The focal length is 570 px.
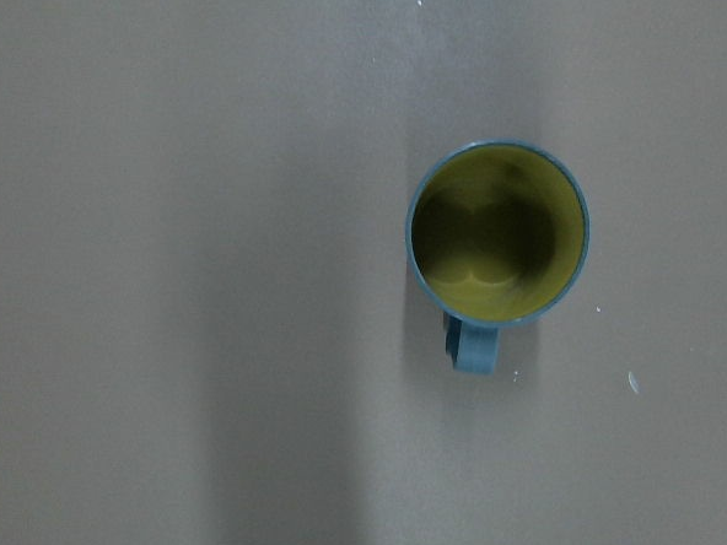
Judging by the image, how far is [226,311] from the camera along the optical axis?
358 millimetres

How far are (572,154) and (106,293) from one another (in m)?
0.304

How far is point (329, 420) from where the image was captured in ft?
1.160

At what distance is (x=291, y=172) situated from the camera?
0.356 m

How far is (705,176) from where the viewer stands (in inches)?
13.42

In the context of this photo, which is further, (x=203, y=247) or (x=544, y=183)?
(x=203, y=247)

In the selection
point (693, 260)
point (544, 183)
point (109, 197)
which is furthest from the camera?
point (109, 197)

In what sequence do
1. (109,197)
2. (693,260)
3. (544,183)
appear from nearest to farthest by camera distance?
(544,183), (693,260), (109,197)

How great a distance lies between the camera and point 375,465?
352 millimetres

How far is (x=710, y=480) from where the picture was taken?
33.9 cm

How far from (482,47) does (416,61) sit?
0.135 feet

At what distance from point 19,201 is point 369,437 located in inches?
10.56

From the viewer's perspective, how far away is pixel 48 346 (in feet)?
1.198

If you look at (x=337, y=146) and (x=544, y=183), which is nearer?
(x=544, y=183)

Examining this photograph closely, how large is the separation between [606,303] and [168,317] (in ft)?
0.891

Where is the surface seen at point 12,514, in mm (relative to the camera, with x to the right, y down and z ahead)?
(-223, 154, 365)

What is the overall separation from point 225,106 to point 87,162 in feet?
0.312

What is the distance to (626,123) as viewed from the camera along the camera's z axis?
1.129 feet

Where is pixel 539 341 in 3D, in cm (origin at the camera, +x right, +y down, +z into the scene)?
(10.8, 4.3, 34.7)

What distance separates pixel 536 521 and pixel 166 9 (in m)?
0.394

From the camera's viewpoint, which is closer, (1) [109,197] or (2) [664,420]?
(2) [664,420]

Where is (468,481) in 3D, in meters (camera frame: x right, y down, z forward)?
(0.065, 0.129, 0.348)

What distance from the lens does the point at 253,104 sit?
1.175 feet
